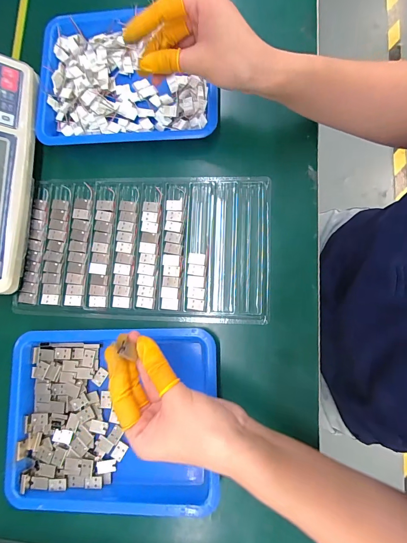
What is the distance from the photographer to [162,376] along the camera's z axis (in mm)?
245

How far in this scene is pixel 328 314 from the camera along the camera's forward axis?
15.82 inches

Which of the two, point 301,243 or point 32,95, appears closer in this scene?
point 301,243

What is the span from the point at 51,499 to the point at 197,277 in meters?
0.27

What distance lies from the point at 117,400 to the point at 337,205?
110.3 centimetres

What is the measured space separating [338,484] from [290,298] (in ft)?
0.55

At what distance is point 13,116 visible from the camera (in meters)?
0.35

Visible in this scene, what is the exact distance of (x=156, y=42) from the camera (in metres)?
0.29

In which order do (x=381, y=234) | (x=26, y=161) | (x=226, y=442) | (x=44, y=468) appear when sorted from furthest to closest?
1. (x=26, y=161)
2. (x=44, y=468)
3. (x=381, y=234)
4. (x=226, y=442)

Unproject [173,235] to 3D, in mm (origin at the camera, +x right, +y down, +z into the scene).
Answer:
(-34, -41, 346)

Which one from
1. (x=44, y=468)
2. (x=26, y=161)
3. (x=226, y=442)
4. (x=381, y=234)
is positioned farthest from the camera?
(x=26, y=161)

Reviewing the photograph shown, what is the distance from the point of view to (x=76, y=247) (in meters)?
0.36

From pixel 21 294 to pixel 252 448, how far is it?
298 mm

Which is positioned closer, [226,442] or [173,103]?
[226,442]

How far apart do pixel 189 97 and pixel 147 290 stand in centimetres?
23.0

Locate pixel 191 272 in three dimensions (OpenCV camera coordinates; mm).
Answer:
(-13, 1, 338)

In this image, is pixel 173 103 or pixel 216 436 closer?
pixel 216 436

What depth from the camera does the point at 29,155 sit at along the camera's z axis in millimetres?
359

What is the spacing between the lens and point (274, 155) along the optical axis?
0.37 meters

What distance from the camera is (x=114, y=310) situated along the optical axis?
34.3 centimetres

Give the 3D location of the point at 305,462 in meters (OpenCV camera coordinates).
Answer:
(0.082, 0.154, 0.247)

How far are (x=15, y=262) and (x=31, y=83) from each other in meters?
0.22

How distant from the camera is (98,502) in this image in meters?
0.30
